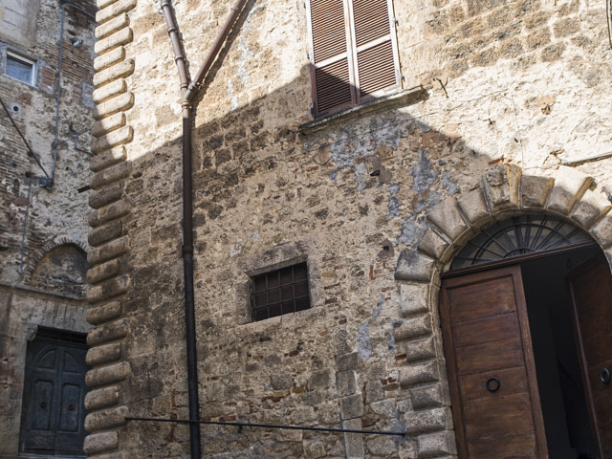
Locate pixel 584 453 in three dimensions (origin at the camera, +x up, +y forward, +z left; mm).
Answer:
(-2895, 10389, -3599)

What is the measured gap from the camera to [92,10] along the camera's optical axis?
15210 millimetres

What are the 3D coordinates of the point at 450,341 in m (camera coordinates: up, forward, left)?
(-0.96, 6.93, -1.24)

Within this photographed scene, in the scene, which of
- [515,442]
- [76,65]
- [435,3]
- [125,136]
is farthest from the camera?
[76,65]

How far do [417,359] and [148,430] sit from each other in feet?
9.79

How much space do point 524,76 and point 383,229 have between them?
5.96ft

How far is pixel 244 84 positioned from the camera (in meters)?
8.75

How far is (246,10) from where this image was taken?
29.5 feet

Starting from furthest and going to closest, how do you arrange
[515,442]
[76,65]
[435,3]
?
[76,65] → [435,3] → [515,442]

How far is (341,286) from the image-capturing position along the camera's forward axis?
24.1ft

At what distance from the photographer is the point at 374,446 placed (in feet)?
22.3

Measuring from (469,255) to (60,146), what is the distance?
8704 millimetres

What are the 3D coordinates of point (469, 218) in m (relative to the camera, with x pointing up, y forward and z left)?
(0.09, 6.93, -1.40)

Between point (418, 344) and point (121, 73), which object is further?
point (121, 73)

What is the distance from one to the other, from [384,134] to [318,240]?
117cm

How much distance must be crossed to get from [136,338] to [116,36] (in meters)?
3.74

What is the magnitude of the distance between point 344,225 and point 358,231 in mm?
164

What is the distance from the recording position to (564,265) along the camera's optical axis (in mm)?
8436

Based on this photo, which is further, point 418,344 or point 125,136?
point 125,136

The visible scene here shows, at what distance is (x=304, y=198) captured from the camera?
787cm

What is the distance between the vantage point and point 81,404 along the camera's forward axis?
41.5 ft

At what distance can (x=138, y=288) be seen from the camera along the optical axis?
8747 millimetres

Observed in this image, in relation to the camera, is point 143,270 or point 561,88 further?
point 143,270
